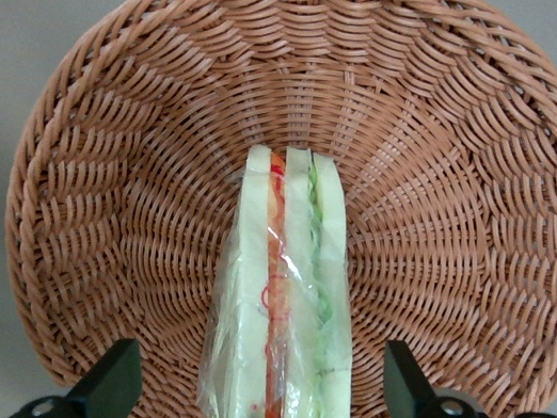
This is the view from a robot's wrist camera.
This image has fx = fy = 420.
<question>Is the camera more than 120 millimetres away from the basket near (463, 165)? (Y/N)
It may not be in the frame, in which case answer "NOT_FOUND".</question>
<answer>Y</answer>
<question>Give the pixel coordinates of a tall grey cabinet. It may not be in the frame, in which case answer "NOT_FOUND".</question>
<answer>NOT_FOUND</answer>
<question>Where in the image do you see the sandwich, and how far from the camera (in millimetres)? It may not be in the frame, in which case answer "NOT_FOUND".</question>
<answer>(284, 325), 161 millimetres</answer>
